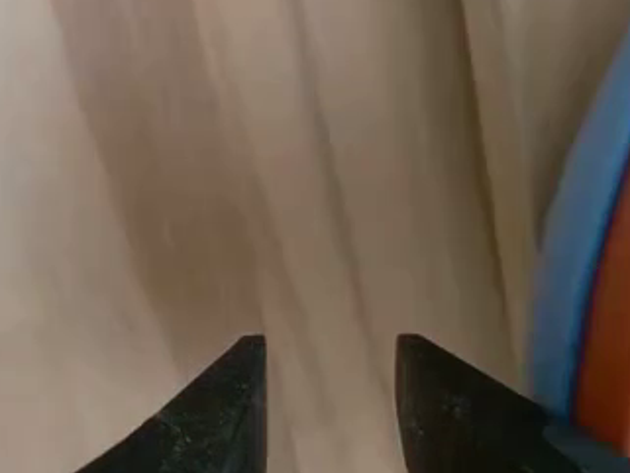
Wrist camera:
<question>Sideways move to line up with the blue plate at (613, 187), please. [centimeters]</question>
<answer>Right 3.6 centimeters</answer>
